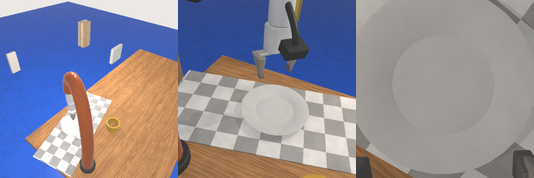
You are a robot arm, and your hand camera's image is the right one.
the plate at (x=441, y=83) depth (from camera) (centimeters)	22.0
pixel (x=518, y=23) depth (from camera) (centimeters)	20.6
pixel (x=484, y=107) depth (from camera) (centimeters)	22.3
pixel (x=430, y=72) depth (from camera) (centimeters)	21.9
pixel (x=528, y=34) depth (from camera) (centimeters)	20.7
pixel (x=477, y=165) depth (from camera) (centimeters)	22.5
